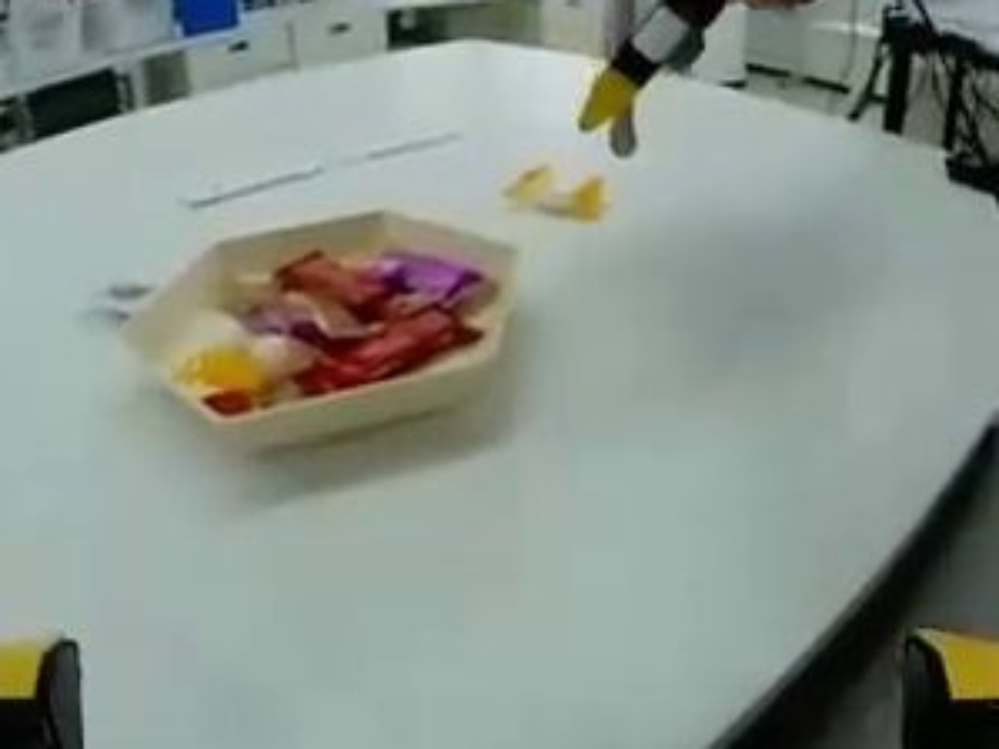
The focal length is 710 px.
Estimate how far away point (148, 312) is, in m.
0.348
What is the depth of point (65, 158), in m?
0.801
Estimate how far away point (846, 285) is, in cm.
41.3
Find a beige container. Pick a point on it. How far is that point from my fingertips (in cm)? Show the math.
Where the fingertips would meet: pixel (478, 615), depth ~ 12.4 cm
Beige container: pixel (165, 329), depth ~ 35.7 cm
Forward = object depth - fingertip depth = 35.7 - 12.4 = 23.3 cm
Right of the fingertips ~ -17.5 cm
Down from the fingertips ~ -5.7 cm
Distance = sqrt(forward**2 + right**2 + down**2) = sqrt(23.3**2 + (-17.5)**2 + (-5.7)**2) = 29.7 cm
